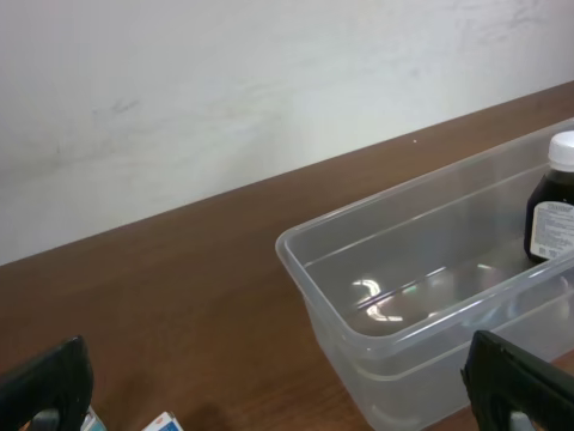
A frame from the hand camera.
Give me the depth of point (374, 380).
roughly 8.1 inches
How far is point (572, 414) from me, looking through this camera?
roughly 2.5 inches
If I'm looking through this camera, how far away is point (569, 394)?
roughly 2.5 inches
